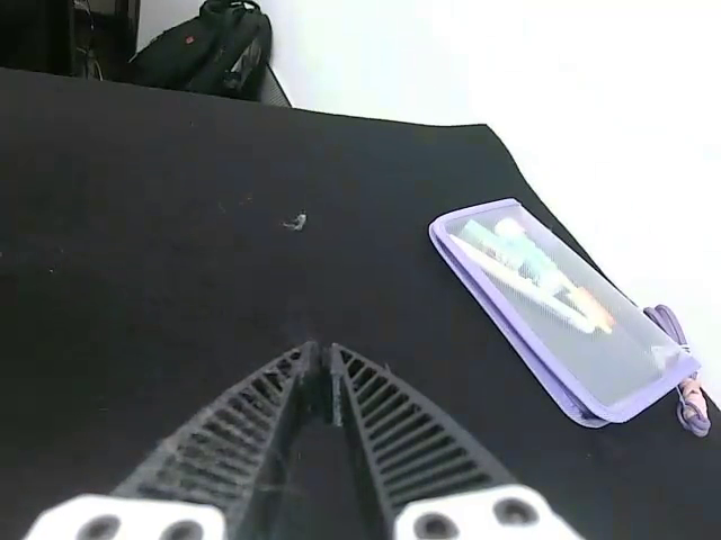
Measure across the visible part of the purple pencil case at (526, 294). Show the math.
True size: about 20.5 cm
Edges: (438, 218), (652, 403)
Size in pixels = sqrt((652 - 438)^2 + (403 - 218)^2) = 283 px
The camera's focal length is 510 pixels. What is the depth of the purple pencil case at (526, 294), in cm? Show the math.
Distance from the camera = focal length * true size / size in pixels = 510 * 20.5 / 283 = 36.9 cm
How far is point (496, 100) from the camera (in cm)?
64.6
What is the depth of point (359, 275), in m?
0.36
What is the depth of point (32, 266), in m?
0.28
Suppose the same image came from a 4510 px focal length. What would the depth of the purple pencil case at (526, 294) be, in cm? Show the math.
Distance from the camera = focal length * true size / size in pixels = 4510 * 20.5 / 283 = 326.7 cm
